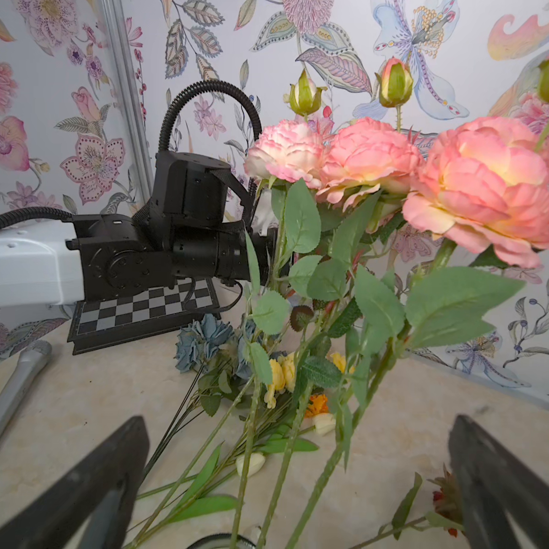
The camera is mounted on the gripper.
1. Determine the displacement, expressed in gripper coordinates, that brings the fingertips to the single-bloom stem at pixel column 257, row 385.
1.3 in left, 4.0 in down, 4.5 in forward.
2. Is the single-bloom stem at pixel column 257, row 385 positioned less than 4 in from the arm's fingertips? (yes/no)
No.
